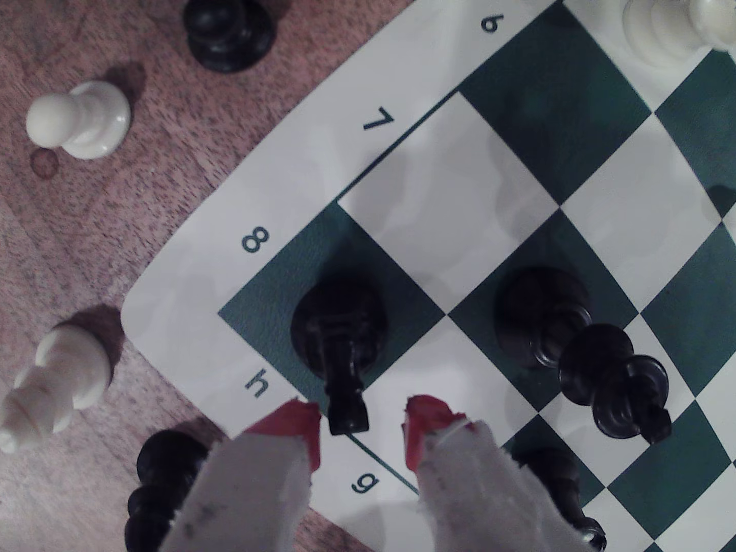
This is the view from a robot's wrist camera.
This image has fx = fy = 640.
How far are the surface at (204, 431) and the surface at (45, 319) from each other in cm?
4.9 centimeters.
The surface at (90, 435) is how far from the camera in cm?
14.6 centimeters.
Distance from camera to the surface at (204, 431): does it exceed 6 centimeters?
Yes.
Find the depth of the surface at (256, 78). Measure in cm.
12.9 centimeters.
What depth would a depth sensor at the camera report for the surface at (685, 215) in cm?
14.2 centimeters.
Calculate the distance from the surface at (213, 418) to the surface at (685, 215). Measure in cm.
12.9 centimeters.
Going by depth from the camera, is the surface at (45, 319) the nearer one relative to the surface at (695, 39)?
No.
